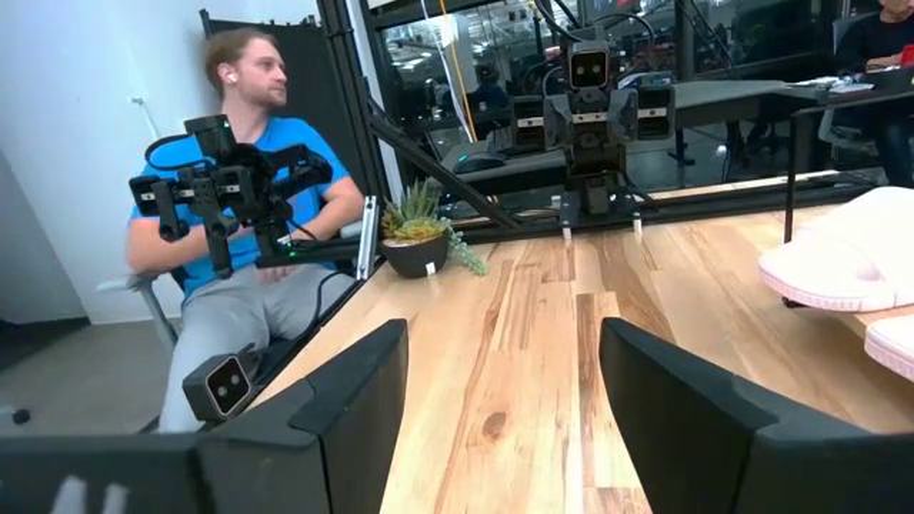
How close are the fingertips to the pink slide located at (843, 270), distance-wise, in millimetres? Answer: That's about 377 millimetres.
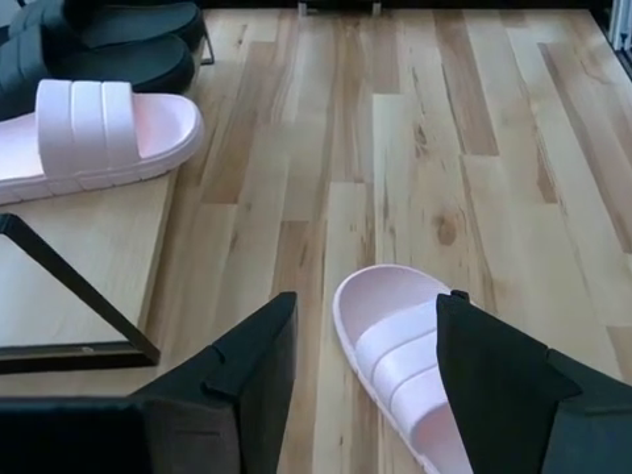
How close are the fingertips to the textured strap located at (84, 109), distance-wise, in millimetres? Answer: That's about 342 millimetres.
